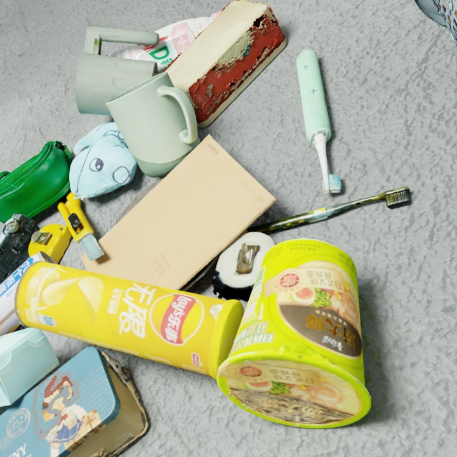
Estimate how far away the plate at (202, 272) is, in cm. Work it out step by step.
Edges: (133, 198), (207, 275)
Actual size parallel to the image plane ≈ 12.0 cm
Size in pixels = √((207 - 133)² + (275 - 198)²) = 107 px
Focal length ≈ 580 px
Distance = focal length · actual size / size in pixels = 580 · 12.0 / 107 = 65.0 cm
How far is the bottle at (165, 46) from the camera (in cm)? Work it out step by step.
Edges: (127, 58), (219, 11)
Actual size parallel to the image plane ≈ 15.3 cm
Size in pixels = √((219 - 127)² + (58 - 11)²) = 103 px
Distance = focal length · actual size / size in pixels = 580 · 15.3 / 103 = 86.2 cm
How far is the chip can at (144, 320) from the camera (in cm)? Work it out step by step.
Edges: (19, 284), (233, 340)
Actual size parallel to the image plane ≈ 20.9 cm
Size in pixels = √((233 - 19)² + (340 - 284)²) = 221 px
Distance = focal length · actual size / size in pixels = 580 · 20.9 / 221 = 54.9 cm
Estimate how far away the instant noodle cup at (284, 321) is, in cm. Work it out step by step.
Edges: (295, 239), (295, 426)
Actual size parallel to the image plane ≈ 14.9 cm
Size in pixels = 426 - 239 = 187 px
Distance = focal length · actual size / size in pixels = 580 · 14.9 / 187 = 46.2 cm
